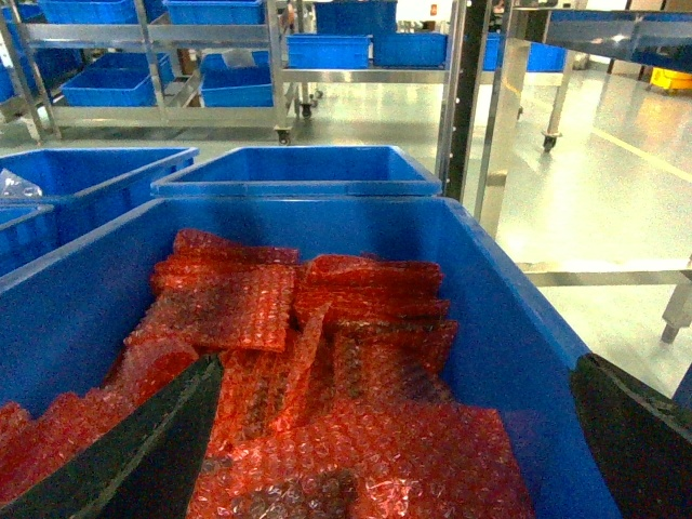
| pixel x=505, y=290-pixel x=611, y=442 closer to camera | pixel x=611, y=442 |
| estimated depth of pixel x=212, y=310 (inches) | 15.5 |
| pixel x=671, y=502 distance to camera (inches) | 2.9 |
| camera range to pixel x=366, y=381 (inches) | 13.5 |
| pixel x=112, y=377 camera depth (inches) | 14.8 |
